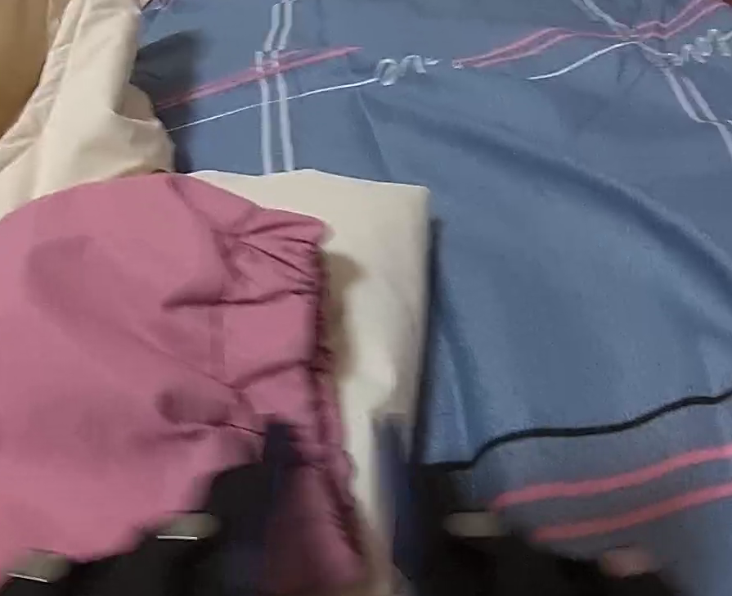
- What is the distance between the camera and the pink cuff at pixel (x=292, y=342)?
- 13 cm.
- Tell me which of pixel (x=122, y=500) and pixel (x=350, y=44) sits nearer to the lens.
- Pixel (x=122, y=500).
- From where the camera is, is pixel (x=47, y=409) the more distant one compared to pixel (x=211, y=590)? Write 1 for yes and 0 for no.
- 1
- For this image, determine the depth of pixel (x=455, y=65).
- 34 cm.
